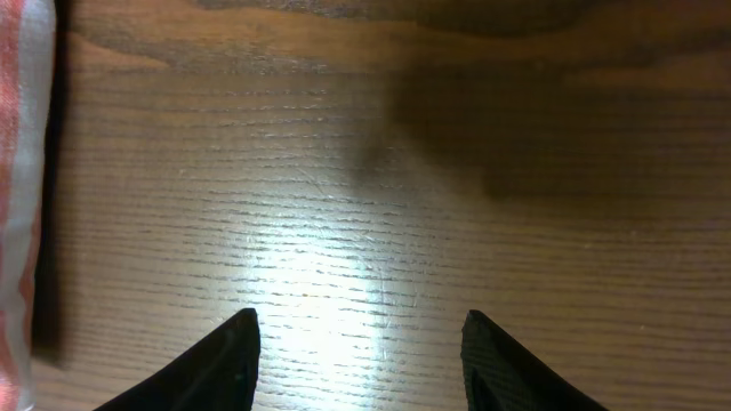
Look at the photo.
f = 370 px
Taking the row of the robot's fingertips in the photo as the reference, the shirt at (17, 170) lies above it.
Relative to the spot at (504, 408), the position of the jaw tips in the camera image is higher.
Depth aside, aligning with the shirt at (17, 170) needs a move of 14.2 cm to the left and 2.1 cm up.
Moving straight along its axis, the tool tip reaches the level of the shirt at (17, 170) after 7.0 cm.
